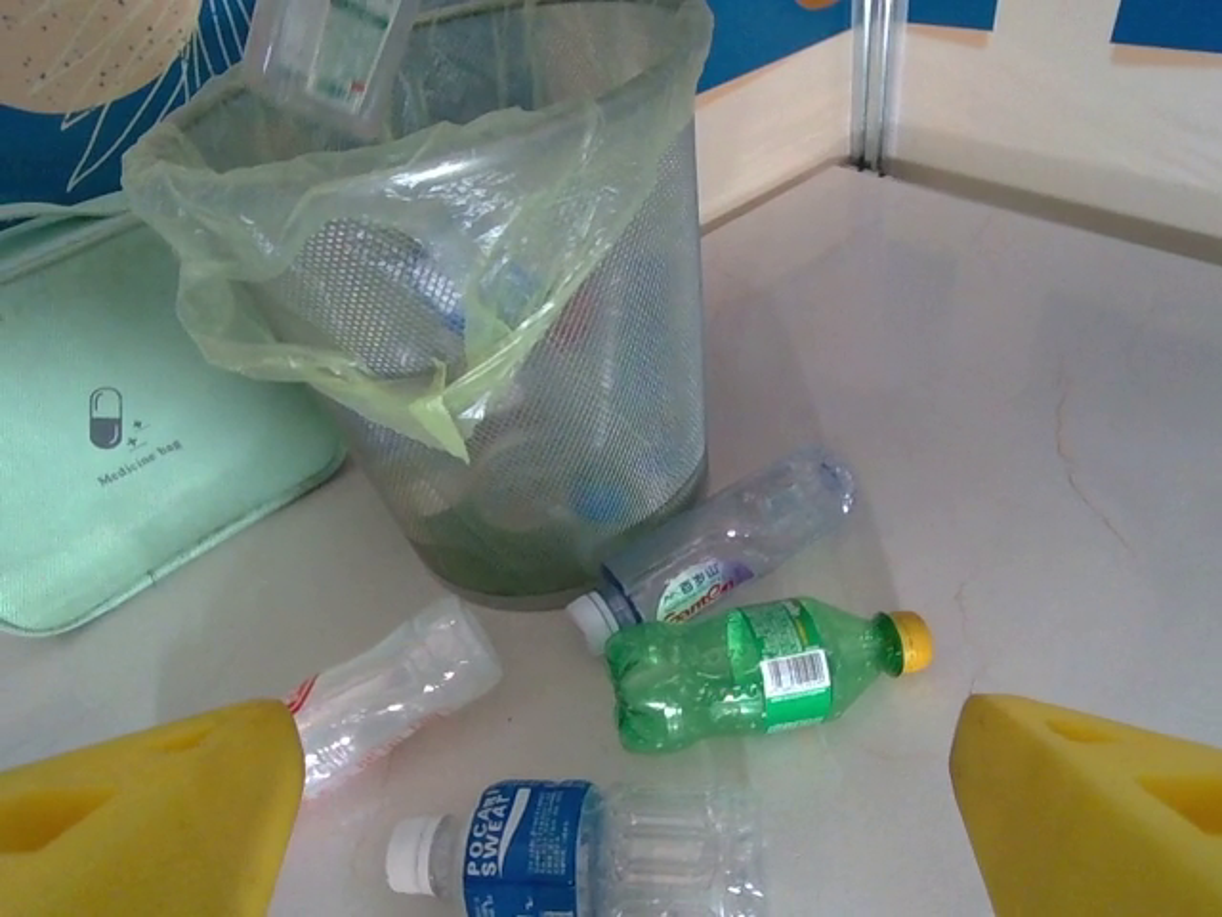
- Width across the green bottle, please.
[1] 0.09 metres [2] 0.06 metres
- 2
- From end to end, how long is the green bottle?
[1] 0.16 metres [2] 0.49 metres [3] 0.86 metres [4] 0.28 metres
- 1
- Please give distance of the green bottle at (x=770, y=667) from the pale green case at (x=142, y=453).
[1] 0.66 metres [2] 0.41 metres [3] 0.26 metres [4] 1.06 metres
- 2
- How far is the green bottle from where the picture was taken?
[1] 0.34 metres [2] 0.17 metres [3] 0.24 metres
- 1
